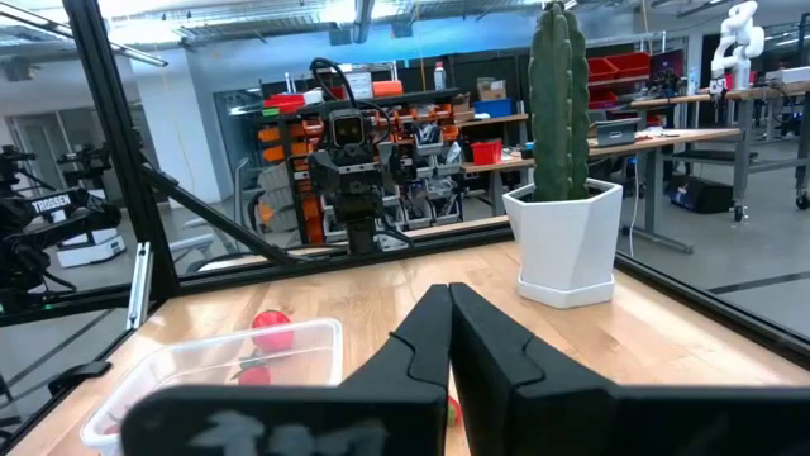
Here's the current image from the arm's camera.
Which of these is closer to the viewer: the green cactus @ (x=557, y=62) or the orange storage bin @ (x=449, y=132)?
green cactus
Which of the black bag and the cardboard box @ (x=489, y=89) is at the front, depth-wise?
black bag
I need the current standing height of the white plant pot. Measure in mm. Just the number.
133
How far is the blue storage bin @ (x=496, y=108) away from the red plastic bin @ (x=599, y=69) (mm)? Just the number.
1037
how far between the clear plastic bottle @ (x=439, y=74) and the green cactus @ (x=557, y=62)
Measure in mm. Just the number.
2114
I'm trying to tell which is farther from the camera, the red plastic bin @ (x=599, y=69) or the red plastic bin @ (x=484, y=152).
red plastic bin @ (x=599, y=69)
